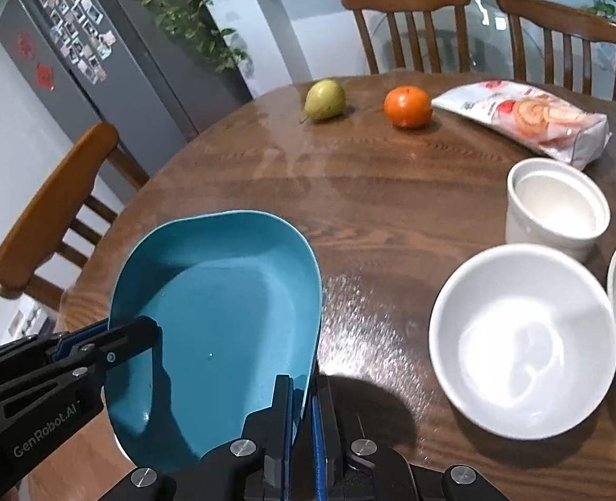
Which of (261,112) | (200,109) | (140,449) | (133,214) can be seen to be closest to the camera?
(140,449)

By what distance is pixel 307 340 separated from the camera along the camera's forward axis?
0.13 meters

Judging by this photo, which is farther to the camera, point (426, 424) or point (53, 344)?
point (426, 424)

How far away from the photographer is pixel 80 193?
0.52 m

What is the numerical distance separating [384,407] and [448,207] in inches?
7.41

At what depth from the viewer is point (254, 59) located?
1.25 m

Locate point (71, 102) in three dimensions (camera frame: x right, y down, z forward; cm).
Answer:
(-110.0, -76.7, 112.3)

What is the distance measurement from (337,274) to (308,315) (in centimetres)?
13.1

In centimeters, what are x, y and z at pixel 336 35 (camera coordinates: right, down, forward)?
(12.9, -95.8, 119.4)

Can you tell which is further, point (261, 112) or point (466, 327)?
point (261, 112)

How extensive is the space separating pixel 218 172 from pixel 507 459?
47.2cm

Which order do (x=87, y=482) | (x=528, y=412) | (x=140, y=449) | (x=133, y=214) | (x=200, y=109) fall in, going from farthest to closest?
(x=200, y=109) → (x=133, y=214) → (x=87, y=482) → (x=528, y=412) → (x=140, y=449)

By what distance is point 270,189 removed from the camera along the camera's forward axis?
381mm

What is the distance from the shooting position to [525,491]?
11.9 cm

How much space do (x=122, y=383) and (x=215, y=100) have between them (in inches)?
54.34

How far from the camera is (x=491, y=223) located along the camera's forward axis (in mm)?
255

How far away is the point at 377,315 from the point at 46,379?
212mm

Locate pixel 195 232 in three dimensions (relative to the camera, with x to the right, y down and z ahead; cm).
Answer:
(-6.1, -1.1, 17.1)

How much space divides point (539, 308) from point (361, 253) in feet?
0.50

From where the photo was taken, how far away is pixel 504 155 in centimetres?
30.7

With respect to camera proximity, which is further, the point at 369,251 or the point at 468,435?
the point at 369,251

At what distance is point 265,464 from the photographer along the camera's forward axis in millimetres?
66

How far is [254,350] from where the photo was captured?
14.6 cm
